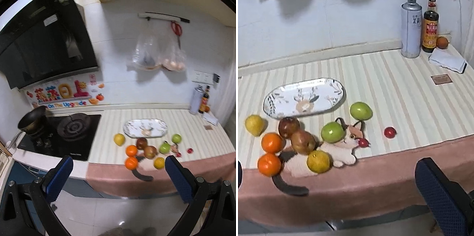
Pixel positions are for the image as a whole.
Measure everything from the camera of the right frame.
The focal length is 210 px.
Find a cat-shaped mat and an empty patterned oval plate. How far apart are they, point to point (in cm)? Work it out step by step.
Cat-shaped mat: at (344, 155), depth: about 55.5 cm
Empty patterned oval plate: at (304, 98), depth: about 73.4 cm
Difference in the image plane: about 19.9 cm
Depth difference = 73.4 - 55.5 = 17.9 cm
Distance = sqrt(difference in the image plane^2 + depth difference^2) = sqrt(19.9^2 + 17.9^2) = 26.8 cm
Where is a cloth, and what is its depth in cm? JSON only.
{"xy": [446, 62], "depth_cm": 72.8}
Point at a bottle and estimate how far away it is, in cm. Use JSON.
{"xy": [430, 25], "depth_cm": 72.9}
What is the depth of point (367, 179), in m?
0.491
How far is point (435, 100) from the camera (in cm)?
62.8
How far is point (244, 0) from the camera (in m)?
0.685
